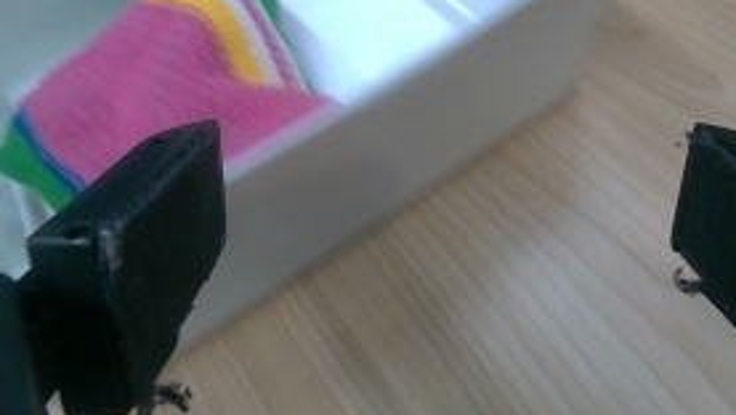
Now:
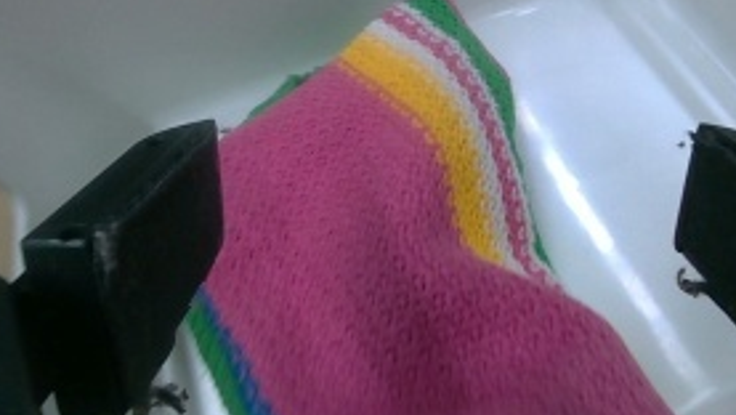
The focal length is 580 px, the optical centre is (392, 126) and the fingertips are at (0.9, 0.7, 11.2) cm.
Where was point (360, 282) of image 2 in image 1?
[169, 120]
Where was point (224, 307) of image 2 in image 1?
[64, 157]
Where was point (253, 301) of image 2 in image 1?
[90, 153]
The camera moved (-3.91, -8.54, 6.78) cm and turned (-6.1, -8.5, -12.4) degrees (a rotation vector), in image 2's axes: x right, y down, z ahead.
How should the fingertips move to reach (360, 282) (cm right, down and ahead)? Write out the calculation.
Match in image 1: (169, 120)
Lens distortion: small
Without the rotation = (169, 120) rotated by (6.1, 8.5, 12.4) degrees = (273, 23)
Shift in y = 23 − 282 = -259 px
Pixels from centre = 23 − 126 = -103 px
Depth = (focal length × move down − pixels from centre × move ahead) ÷ shift = (580 × (-8.54) − (-103) × 6.78) ÷ (-259) = (-4953.2 − (-698.34)) ÷ (-259) = -4254.86 ÷ (-259) = 16.4 cm
Right of the camera = (x − centre x) × depth ÷ focal length = (360 − 392) × 16.4 ÷ 580 = -0.9 cm
Down from the camera = (y − centre y) × depth ÷ focal length = (282 − 126) × 16.4 ÷ 580 = 4.4 cm
From the fingertips = (right, down, depth) − fingertips = (-0.9, 4.4, 16.4) − (0.9, 0.7, 11.2) = (-1.8, 3.7, 5.2) cm
Between the fingers? no
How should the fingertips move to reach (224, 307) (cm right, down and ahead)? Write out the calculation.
Match in image 1: (64, 157)
Lens distortion: small
Without the rotation = (64, 157) rotated by (6.1, 8.5, 12.4) degrees = (175, 38)
Shift in y = 38 − 307 = -269 px
Pixels from centre = 38 − 126 = -88 px
Depth = (focal length × move down − pixels from centre × move ahead) ÷ shift = (580 × (-8.54) − (-88) × 6.78) ÷ (-269) = (-4953.2 − (-596.64)) ÷ (-269) = -4356.56 ÷ (-269) = 16.2 cm
Right of the camera = (x − centre x) × depth ÷ focal length = (224 − 392) × 16.2 ÷ 580 = -4.7 cm
Down from the camera = (y − centre y) × depth ÷ focal length = (307 − 126) × 16.2 ÷ 580 = 5.1 cm
From the fingertips = (right, down, depth) − fingertips = (-4.7, 5.1, 16.2) − (0.9, 0.7, 11.2) = (-5.6, 4.4, 5.0) cm
Between the fingers? no
